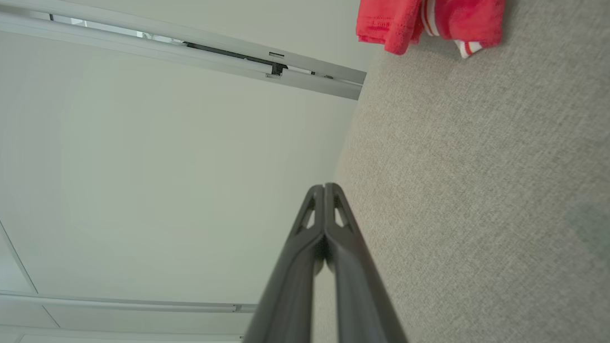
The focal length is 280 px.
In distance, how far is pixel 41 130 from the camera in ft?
2.330

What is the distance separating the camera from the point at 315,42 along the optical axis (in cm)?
64.6

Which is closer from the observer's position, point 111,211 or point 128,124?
point 128,124

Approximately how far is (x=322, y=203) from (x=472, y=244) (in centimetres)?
12.2

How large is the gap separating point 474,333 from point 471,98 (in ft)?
0.476

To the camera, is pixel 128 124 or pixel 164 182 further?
pixel 164 182

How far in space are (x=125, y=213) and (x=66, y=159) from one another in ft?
0.736

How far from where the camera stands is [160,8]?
0.588m

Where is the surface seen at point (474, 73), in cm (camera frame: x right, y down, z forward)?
(11.4, -6.6, 17.9)

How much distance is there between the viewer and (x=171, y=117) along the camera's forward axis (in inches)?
28.25

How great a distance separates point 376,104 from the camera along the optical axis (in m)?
0.326

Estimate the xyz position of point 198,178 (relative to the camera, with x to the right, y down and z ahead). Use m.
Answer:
(-0.313, 0.020, 0.821)

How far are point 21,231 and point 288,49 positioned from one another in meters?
1.041

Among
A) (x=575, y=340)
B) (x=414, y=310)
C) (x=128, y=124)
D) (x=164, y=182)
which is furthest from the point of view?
(x=164, y=182)

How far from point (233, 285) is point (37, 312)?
31.48 inches

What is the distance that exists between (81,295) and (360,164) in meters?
1.294

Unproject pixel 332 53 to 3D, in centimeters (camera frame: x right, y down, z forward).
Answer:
(6.6, -28.6, 66.3)

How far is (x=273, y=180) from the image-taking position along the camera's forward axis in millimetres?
846

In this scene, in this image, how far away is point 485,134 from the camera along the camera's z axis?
164 millimetres

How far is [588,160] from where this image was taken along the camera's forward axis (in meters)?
0.111

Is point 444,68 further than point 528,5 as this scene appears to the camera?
Yes

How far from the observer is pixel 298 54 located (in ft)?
2.158

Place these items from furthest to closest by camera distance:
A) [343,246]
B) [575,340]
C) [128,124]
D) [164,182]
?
[164,182]
[128,124]
[575,340]
[343,246]
